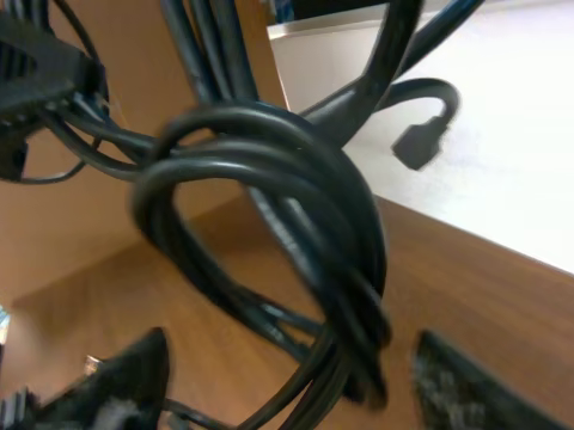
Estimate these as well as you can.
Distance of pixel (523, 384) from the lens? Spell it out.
Forty-four centimetres
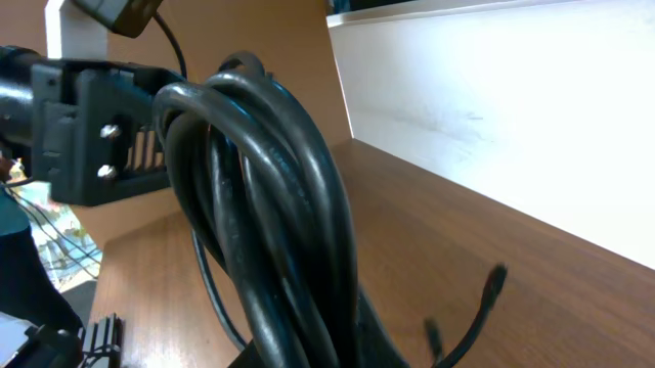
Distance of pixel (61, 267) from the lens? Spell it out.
Two hundred sixteen centimetres
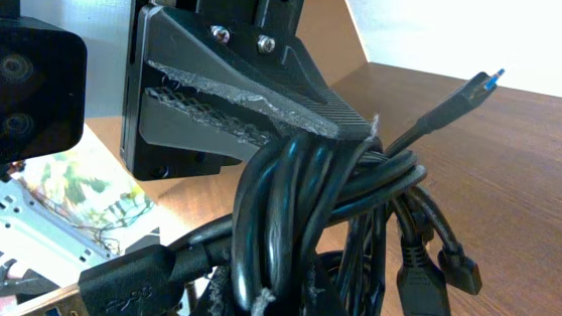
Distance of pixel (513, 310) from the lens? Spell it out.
Thirty-seven centimetres
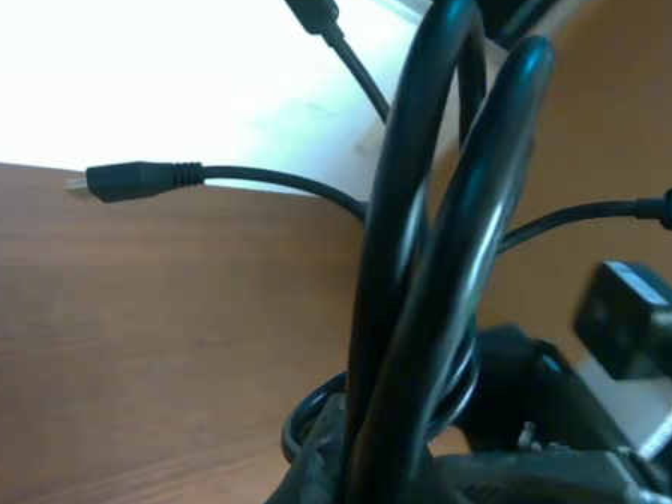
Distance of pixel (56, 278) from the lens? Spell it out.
Fifty-five centimetres
